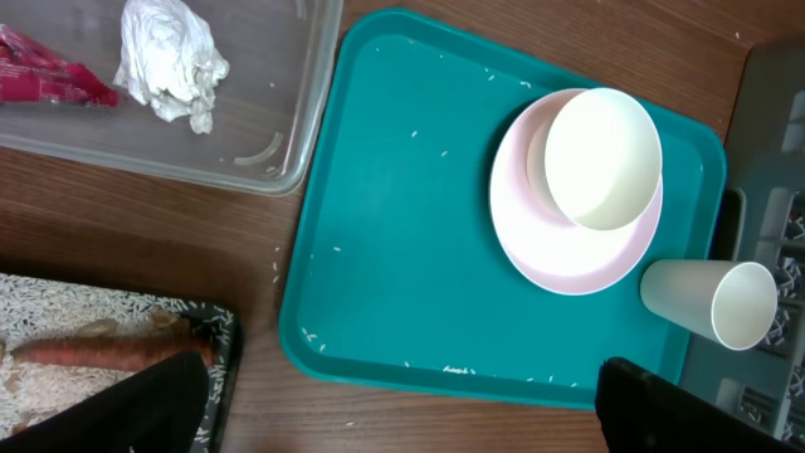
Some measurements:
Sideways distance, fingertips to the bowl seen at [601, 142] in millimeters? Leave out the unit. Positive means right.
187

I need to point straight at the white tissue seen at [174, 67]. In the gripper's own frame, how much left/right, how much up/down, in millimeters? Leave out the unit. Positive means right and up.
[-145, 50]

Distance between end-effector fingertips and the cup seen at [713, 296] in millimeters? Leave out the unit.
354

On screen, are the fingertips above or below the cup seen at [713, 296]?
below

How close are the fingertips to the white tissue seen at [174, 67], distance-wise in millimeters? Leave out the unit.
255

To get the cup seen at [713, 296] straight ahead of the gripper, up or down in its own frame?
down

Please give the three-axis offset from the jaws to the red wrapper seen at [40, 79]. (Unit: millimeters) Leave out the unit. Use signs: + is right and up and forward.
[-223, 44, 192]

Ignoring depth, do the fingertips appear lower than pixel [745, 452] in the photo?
no

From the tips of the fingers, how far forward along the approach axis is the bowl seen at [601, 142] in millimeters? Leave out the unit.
311

